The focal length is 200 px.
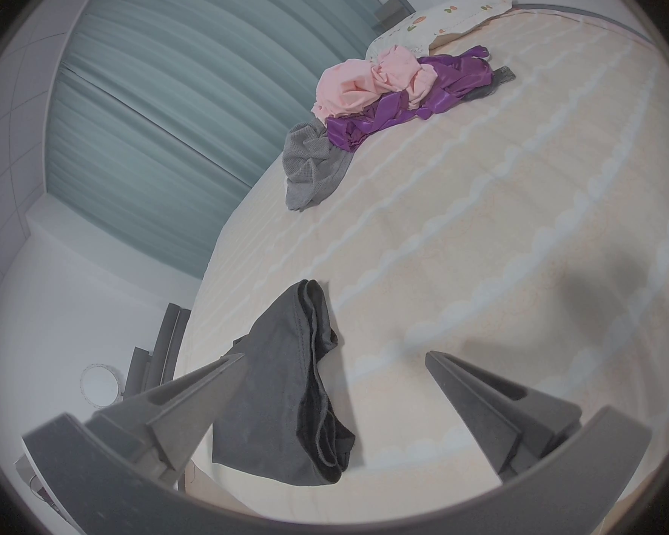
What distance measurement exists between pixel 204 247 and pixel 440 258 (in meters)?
2.36

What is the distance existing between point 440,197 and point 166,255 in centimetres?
275.1

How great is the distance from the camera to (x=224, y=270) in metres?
0.69

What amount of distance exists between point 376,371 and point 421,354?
4.1 cm

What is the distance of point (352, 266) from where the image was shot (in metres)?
0.22

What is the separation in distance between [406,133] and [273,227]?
36.3 centimetres

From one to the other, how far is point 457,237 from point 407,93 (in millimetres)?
278

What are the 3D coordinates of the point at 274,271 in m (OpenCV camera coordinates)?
(-0.111, 0.008, 0.356)

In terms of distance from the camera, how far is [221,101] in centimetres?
96.9

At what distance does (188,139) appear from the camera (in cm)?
110.2

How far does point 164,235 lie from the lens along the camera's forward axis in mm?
1712

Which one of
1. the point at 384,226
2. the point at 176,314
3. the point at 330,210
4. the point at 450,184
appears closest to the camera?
the point at 450,184

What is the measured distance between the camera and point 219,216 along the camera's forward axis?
5.518 feet

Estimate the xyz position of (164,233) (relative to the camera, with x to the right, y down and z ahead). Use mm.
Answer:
(-1850, -359, 1688)

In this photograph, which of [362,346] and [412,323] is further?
[362,346]

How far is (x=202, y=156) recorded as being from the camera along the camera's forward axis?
4.049 ft

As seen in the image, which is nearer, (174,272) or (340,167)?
(340,167)

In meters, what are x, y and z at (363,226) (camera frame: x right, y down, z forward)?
(0.035, -0.050, 0.237)

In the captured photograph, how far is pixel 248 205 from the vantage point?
98.5 cm

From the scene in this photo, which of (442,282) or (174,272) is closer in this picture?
(442,282)

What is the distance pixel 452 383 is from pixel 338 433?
0.12 m

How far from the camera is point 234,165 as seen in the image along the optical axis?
4.457 feet

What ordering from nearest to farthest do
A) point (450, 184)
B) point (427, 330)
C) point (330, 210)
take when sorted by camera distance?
point (427, 330), point (450, 184), point (330, 210)
